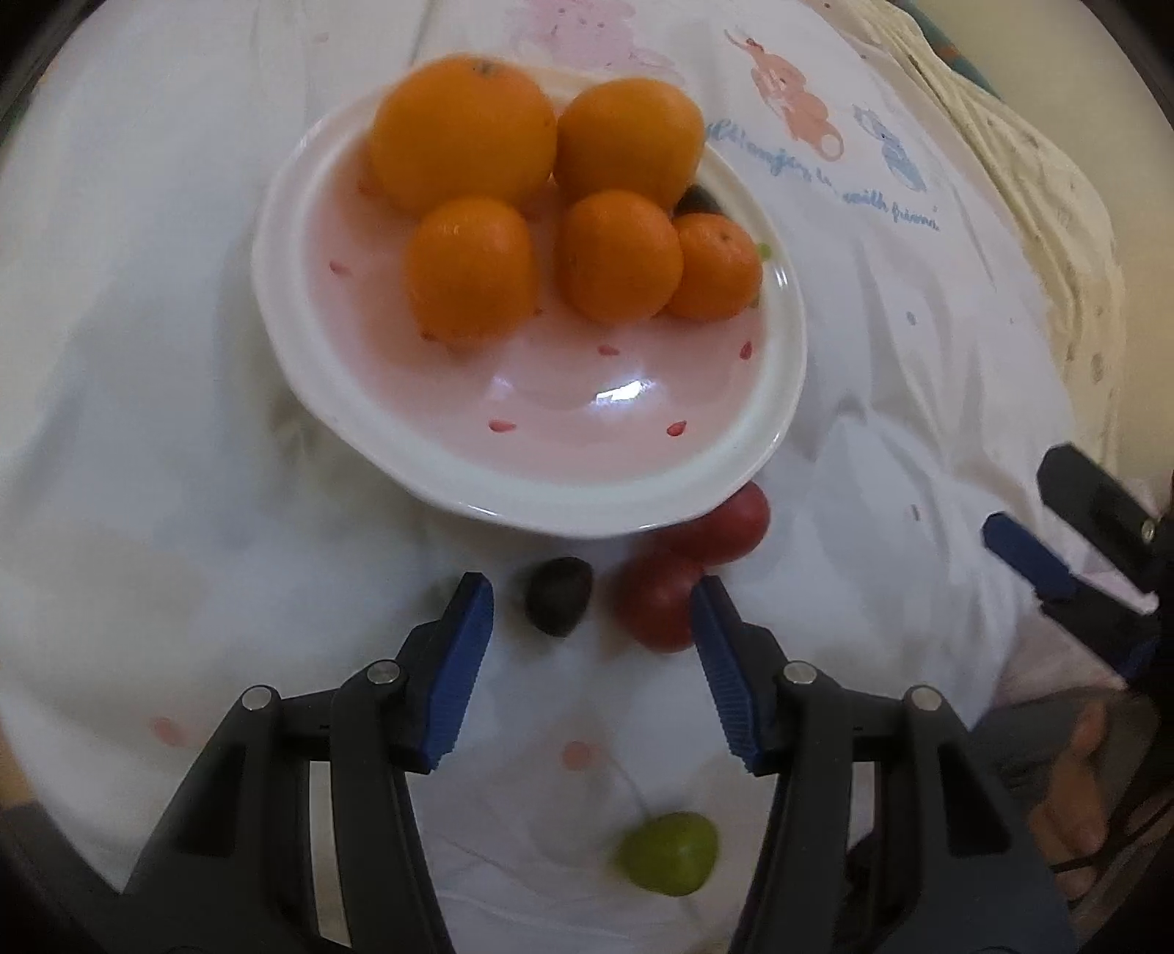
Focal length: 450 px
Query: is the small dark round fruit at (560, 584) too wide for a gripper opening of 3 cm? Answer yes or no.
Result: No
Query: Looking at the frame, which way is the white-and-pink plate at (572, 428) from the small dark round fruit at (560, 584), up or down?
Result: Up
